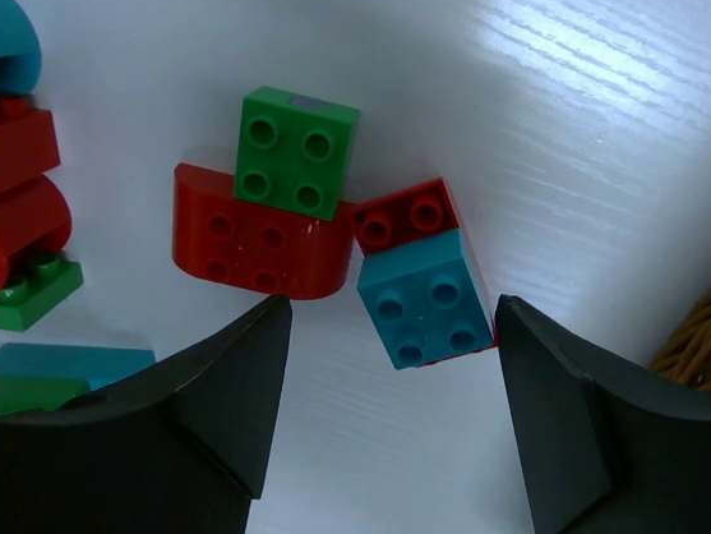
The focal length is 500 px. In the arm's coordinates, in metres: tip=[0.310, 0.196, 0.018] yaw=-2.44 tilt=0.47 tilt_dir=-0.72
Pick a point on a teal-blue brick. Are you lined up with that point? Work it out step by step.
Teal-blue brick: pixel (421, 298)
Spot straight below the gripper: (391, 306)
Gap right in the image ≈ 0.009 m
Gap up in the image ≈ 0.007 m
Image right, in the arm's axes = (cos(yaw), sin(yaw)) = (cos(-2.44), sin(-2.44)) = (-0.764, -0.645)
Image up, in the arm's axes = (-sin(yaw), cos(yaw)) = (0.645, -0.764)
Move = gap right · image right + gap up · image up = 0.009 · (-0.764, -0.645) + 0.007 · (0.645, -0.764) = (-0.002, -0.011) m
New position = tip + move = (0.310, 0.196) + (-0.002, -0.011) = (0.308, 0.185) m
Length of the move = √((-0.002)² + (-0.011)²) = 0.011 m
Lined up (within 0.02 m)? 0.011 < 0.02, so yes
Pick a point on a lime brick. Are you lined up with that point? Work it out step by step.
Lime brick: pixel (296, 138)
Spot straight below the gripper: (391, 306)
Gap right in the image ≈ -0.027 m
Gap up in the image ≈ 0.048 m
Image right, in the arm's axes = (cos(yaw), sin(yaw)) = (cos(-2.44), sin(-2.44)) = (-0.764, -0.645)
Image up, in the arm's axes = (-sin(yaw), cos(yaw)) = (0.645, -0.764)
Move = gap right · image right + gap up · image up = -0.027 · (-0.764, -0.645) + 0.048 · (0.645, -0.764) = (0.052, -0.019) m
New position = tip + move = (0.310, 0.196) + (0.052, -0.019) = (0.362, 0.177) m
Length of the move = √(0.052² + (-0.019)²) = 0.055 m
Lined up (within 0.02 m)? 0.055 ≥ 0.02, so no
